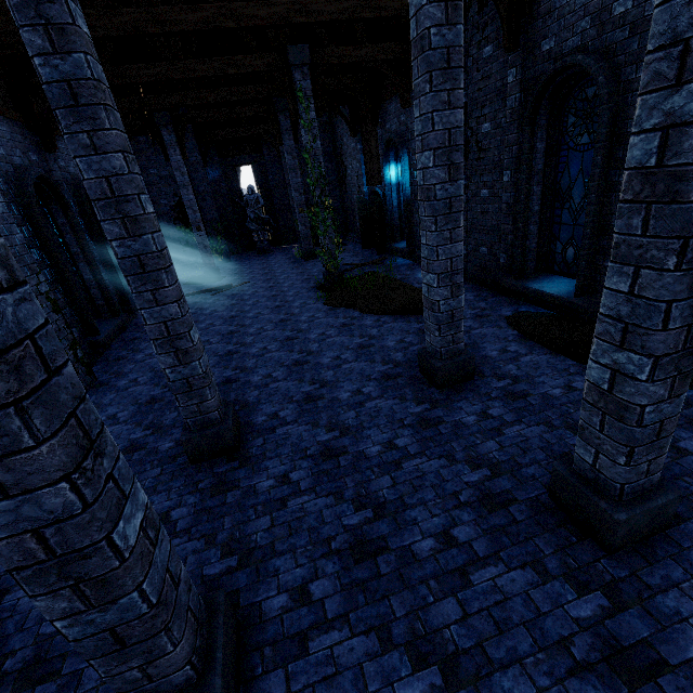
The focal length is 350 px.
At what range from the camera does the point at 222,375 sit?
7555mm

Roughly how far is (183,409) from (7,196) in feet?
22.9

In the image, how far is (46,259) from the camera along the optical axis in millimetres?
8344

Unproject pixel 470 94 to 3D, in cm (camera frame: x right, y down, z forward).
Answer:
(315, -639, 880)

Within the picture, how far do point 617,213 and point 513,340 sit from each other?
4.91m

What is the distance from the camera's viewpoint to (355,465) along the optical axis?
181 inches

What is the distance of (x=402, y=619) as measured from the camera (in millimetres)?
2916

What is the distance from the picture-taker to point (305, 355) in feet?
25.7

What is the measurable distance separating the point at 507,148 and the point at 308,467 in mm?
8186

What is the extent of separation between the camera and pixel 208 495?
4.48 m

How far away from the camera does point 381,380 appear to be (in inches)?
252

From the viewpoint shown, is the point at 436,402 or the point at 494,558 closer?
the point at 494,558

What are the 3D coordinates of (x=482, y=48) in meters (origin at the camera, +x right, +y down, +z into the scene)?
(3.16, -6.93, 8.05)

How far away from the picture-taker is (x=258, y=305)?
12.0 metres

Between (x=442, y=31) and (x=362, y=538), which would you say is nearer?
(x=362, y=538)

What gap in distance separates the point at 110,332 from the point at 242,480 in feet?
25.4

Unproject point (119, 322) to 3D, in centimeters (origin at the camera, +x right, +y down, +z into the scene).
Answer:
(-693, -74, 1059)

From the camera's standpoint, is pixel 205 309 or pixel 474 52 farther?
pixel 205 309

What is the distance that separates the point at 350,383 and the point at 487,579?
12.5 ft

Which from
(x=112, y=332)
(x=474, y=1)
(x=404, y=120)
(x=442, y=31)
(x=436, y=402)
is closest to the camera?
(x=442, y=31)

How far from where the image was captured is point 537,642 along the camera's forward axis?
8.70 ft

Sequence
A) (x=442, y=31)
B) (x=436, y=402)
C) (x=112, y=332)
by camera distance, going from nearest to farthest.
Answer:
(x=442, y=31) → (x=436, y=402) → (x=112, y=332)

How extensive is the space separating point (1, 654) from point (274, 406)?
392cm
